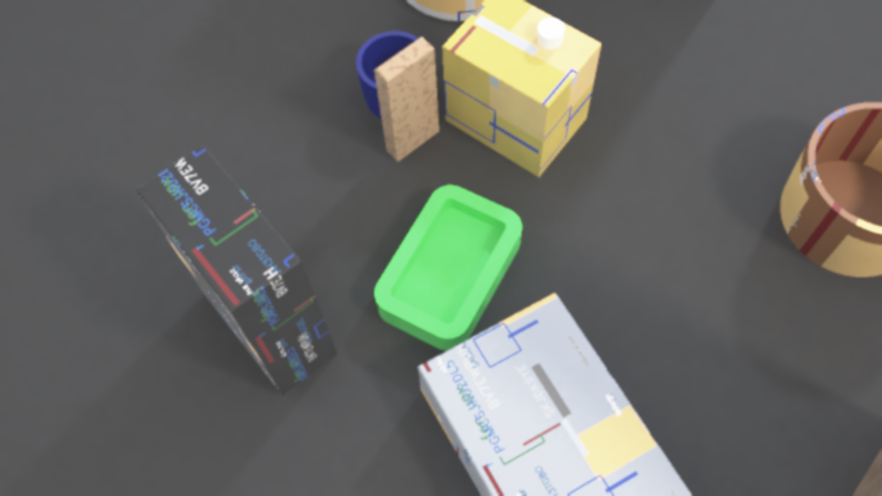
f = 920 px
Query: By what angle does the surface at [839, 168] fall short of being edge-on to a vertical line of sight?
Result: Around 89 deg.
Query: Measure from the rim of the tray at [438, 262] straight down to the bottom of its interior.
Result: Around 0.010 m.
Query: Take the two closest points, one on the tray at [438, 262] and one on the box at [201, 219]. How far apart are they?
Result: Around 0.029 m.
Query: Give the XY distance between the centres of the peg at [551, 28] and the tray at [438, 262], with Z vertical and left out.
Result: Around 0.112 m.
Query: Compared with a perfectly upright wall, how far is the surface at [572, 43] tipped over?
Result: Around 90 deg.
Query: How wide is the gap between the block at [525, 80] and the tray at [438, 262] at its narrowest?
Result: Around 0.035 m.
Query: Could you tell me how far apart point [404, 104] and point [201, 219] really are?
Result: Around 0.141 m.
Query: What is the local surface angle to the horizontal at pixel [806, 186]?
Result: Around 90 deg.
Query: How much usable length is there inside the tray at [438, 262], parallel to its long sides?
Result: Around 0.064 m.
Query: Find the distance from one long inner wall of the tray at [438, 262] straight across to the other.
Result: Around 0.036 m.
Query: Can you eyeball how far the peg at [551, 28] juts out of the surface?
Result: Around 0.008 m.
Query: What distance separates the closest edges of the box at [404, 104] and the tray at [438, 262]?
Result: Around 0.036 m.
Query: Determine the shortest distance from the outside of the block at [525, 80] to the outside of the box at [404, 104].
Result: Around 0.008 m.
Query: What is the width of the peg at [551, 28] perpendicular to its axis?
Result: Around 0.013 m.
